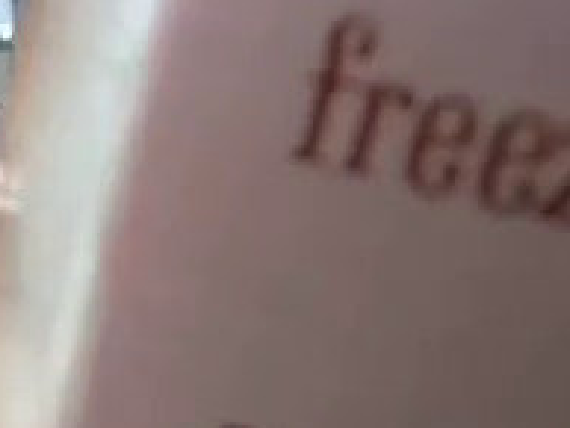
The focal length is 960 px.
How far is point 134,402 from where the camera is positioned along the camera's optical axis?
4.9 cm

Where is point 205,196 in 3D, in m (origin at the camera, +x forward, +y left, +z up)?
(0.048, 0.004, 0.001)

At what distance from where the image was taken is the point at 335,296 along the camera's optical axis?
47 mm

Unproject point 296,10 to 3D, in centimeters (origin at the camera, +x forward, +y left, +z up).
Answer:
(4.8, 0.0, 0.9)

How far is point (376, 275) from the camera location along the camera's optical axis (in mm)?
47

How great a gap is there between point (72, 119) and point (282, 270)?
18 mm

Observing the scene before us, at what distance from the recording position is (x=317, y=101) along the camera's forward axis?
0.156ft

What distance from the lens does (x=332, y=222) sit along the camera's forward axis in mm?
47

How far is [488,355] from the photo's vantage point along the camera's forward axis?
0.152 ft

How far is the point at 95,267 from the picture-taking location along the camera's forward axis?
0.05 metres

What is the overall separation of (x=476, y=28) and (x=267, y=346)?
0.056 feet

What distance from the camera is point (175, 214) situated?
0.159 ft

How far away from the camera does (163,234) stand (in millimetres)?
49

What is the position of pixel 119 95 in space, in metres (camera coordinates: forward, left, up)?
(0.051, 0.009, 0.006)

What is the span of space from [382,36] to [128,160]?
0.01 meters
